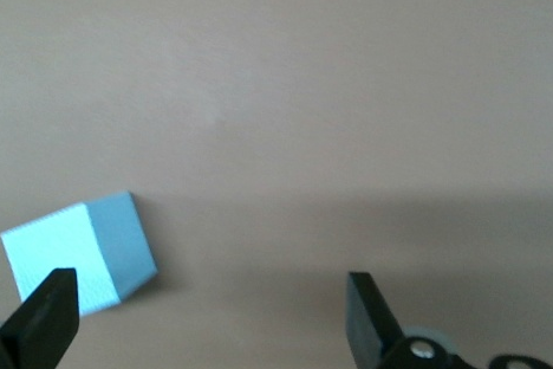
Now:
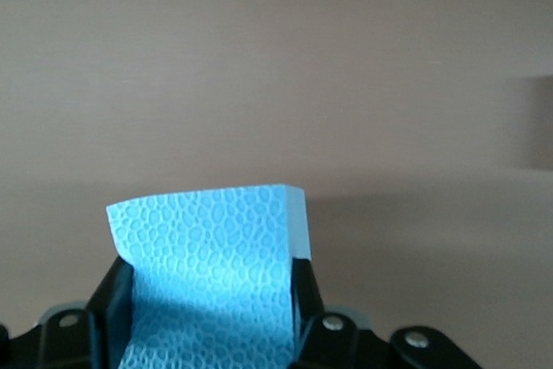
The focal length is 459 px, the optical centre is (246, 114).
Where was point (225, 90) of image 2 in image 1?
[308, 15]
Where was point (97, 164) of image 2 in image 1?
[182, 102]
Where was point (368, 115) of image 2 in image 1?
[462, 27]
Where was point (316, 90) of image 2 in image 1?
[404, 6]
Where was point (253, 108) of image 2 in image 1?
[339, 30]
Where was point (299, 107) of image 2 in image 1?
[387, 25]
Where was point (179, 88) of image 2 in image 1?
[260, 17]
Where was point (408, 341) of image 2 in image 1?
on the gripper
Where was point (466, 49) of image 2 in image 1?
out of view
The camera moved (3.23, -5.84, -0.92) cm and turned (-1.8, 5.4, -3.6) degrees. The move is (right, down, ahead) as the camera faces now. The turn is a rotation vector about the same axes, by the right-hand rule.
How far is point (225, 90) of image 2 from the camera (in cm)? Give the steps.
Match in image 1: (308, 15)
Lens distortion: small
Without the rotation = (308, 15) rotated by (1.8, -5.4, 3.6) degrees = (271, 3)
Disparity in y = 3 − 90 = -87 px
Pixels from centre = 3 − 114 = -111 px
Depth = (focal length × move down − pixels from centre × move ahead) ÷ disparity = (459 × (-5.84) − (-111) × (-0.92)) ÷ (-87) = (-2680.56 − 102.12) ÷ (-87) = -2782.68 ÷ (-87) = 32.0 cm
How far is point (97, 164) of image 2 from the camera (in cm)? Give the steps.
Match in image 1: (182, 102)
Lens distortion: small
Without the rotation = (182, 102) rotated by (1.8, -5.4, 3.6) degrees = (138, 82)
Disparity in y = 82 − 164 = -82 px
Pixels from centre = 82 − 114 = -32 px
Depth = (focal length × move down − pixels from centre × move ahead) ÷ disparity = (459 × (-5.84) − (-32) × (-0.92)) ÷ (-82) = (-2680.56 − 29.44) ÷ (-82) = -2710 ÷ (-82) = 33.0 cm
